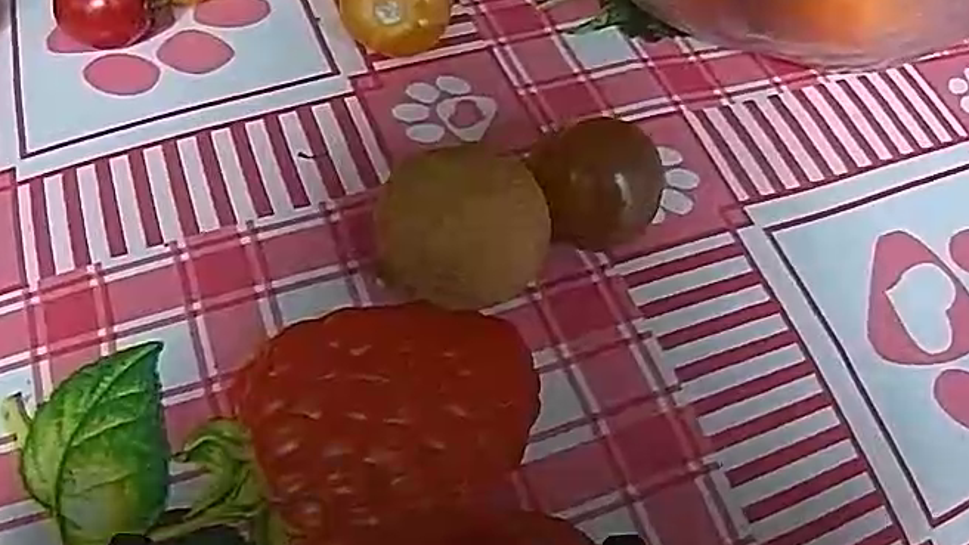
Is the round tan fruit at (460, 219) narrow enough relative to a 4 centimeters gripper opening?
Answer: Yes.
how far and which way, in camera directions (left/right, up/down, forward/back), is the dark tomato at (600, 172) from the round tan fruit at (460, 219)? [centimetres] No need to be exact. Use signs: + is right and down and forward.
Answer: 2, -1, 1
